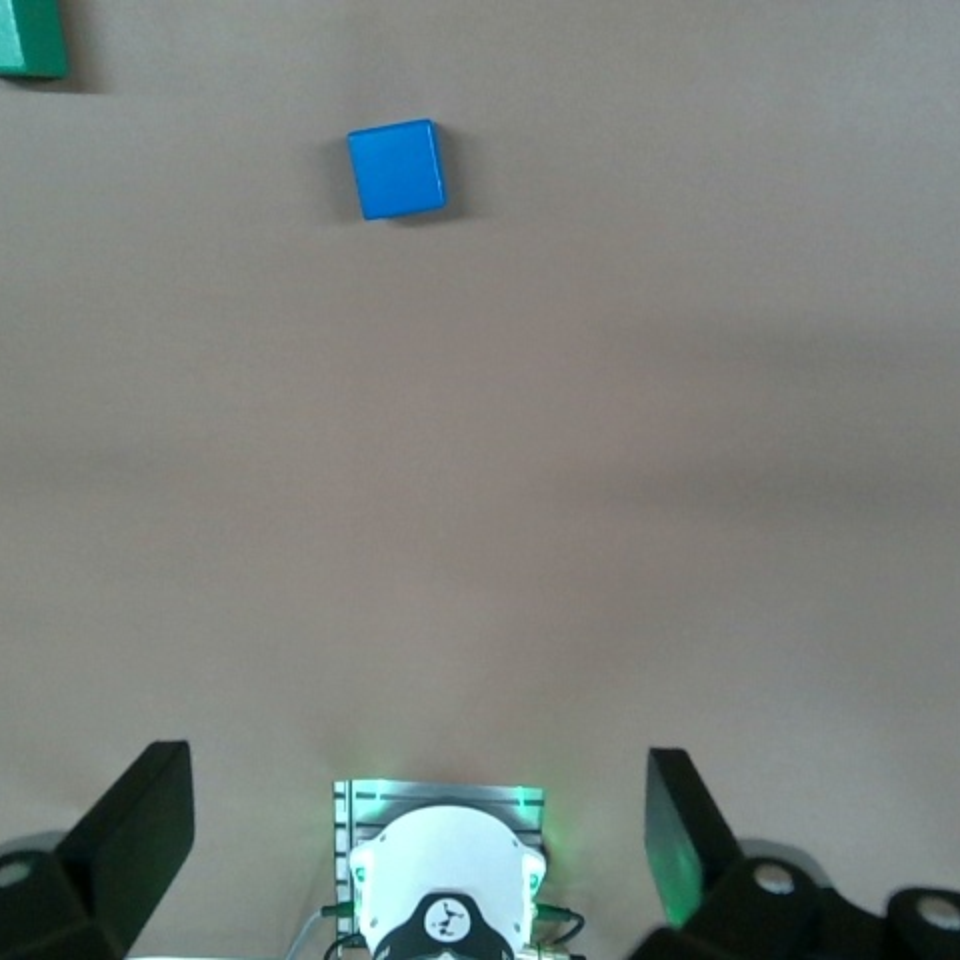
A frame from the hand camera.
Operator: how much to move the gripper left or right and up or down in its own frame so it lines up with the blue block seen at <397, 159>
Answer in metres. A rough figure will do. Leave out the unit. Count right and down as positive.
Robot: -0.03, -0.21
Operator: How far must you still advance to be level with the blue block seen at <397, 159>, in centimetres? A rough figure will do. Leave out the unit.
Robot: 32
